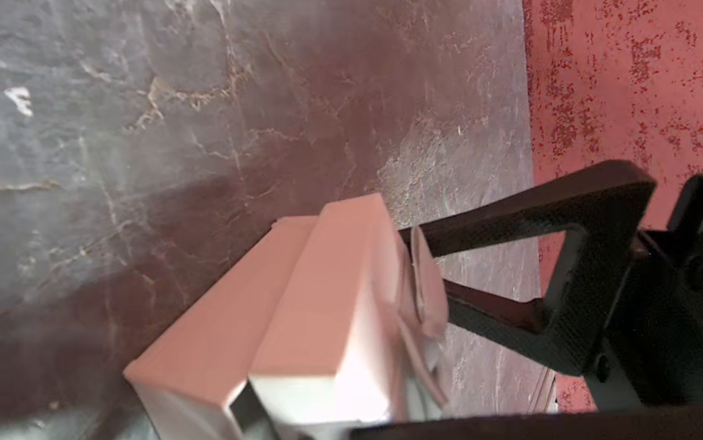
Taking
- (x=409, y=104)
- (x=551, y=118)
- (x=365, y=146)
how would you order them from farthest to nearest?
(x=551, y=118) → (x=409, y=104) → (x=365, y=146)

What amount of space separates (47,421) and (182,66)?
0.09 meters

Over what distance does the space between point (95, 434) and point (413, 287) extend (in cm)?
8.8

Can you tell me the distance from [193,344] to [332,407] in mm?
37

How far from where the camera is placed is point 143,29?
0.10 metres

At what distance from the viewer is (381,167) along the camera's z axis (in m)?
0.22

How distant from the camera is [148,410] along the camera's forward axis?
101 mm

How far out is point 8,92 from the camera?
7.6 cm

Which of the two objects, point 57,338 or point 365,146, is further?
point 365,146

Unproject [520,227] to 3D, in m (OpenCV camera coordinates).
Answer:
(0.049, 0.002, 0.148)

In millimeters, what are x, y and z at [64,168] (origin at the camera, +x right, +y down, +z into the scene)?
(-62, -10, 86)

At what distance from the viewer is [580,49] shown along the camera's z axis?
579 millimetres

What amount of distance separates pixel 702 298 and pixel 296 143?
0.12 meters

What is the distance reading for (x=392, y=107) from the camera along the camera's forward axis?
0.773ft

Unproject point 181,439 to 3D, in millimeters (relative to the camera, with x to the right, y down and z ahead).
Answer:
(-40, 48, 99)

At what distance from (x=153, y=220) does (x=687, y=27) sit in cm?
60.8

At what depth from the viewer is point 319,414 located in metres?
0.09

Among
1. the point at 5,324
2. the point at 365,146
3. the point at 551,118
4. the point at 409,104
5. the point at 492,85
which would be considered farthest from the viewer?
the point at 551,118

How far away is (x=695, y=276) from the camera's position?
0.451ft

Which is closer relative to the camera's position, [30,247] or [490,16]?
[30,247]

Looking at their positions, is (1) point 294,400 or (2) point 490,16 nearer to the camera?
(1) point 294,400

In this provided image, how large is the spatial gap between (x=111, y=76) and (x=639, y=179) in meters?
0.14

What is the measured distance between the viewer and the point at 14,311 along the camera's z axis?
0.08 m
